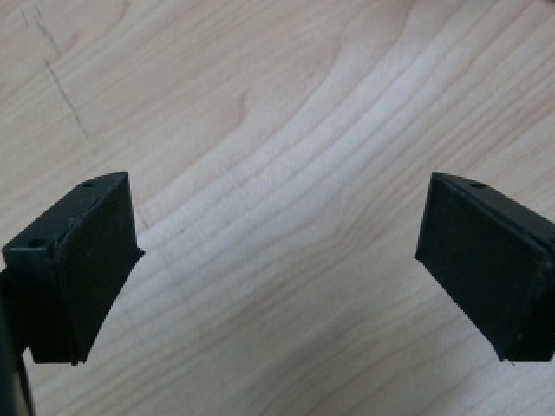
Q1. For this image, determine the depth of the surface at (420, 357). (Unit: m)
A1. Estimated at 0.121 m.

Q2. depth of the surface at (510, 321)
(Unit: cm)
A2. Looks like 7.6 cm.

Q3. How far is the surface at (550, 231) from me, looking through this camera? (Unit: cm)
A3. 7.4 cm from the camera.

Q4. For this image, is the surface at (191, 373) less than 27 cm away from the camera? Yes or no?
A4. yes

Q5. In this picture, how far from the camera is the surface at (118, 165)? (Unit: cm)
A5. Somewhere near 16.2 cm.

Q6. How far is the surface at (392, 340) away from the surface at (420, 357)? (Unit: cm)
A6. Somewhere around 0.9 cm.

